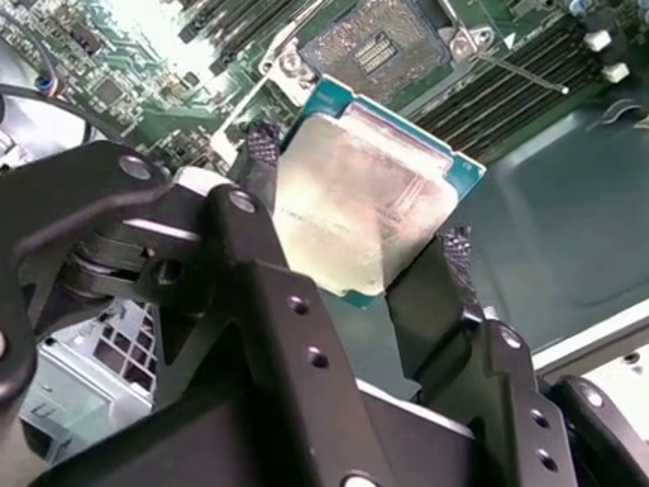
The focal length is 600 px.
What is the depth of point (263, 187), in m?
0.13
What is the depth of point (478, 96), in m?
0.31
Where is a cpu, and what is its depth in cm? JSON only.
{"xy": [371, 193], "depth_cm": 13.9}
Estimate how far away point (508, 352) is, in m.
0.12
